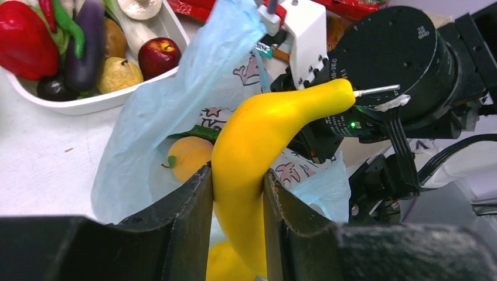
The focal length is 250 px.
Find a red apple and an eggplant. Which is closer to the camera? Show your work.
Red apple: pixel (159, 54), depth ≈ 43.0 cm
Eggplant: pixel (83, 68), depth ≈ 36.5 cm
Compare the depths: 36.5 < 43.0
Answer: eggplant
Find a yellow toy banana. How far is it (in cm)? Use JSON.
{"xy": [273, 114], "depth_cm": 12.2}
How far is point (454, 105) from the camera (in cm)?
16.2
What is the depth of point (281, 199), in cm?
9.3
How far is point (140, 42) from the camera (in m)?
0.463
